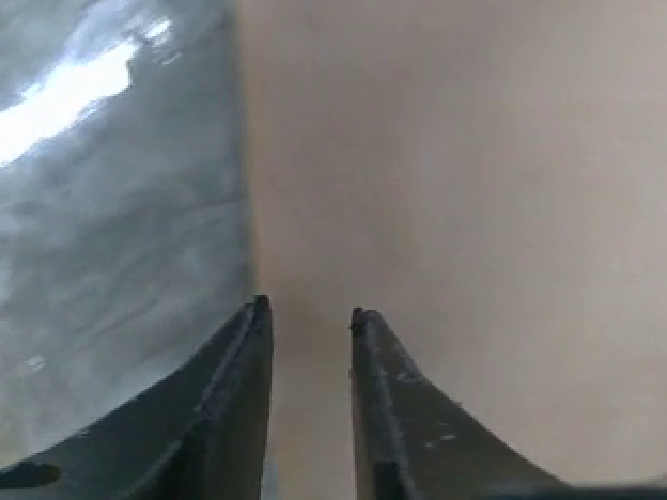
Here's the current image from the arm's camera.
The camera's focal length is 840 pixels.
Operator: Compute the norm of the vector from pixel x=640, y=50 to pixel x=450, y=159. (Unit: m) Number only.
Robot: 0.041
Operator: Estimate depth: pixel x=479, y=95. (Unit: m) Number only.
Robot: 0.155
Operator: Distance of pixel x=640, y=50 from the lens? (Unit: m) Number only.
Robot: 0.156
Operator: please estimate depth for pixel x=407, y=300
(Unit: m) Number only.
Robot: 0.165
Operator: distance from camera to pixel x=450, y=159? (Unit: m) Number only.
Robot: 0.158
Operator: What's the as-the-crow-flies distance from pixel x=636, y=182 to pixel x=315, y=86? (Unit: m) Number only.
Robot: 0.066
